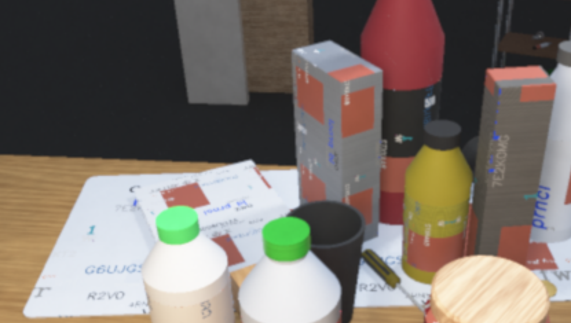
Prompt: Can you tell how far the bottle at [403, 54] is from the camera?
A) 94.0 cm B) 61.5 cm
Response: B

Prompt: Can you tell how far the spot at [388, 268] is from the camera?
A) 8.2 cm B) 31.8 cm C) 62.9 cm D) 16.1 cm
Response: C

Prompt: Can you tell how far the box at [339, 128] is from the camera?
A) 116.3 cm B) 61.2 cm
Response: B

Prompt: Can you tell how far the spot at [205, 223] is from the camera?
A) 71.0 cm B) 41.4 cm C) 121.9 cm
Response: A

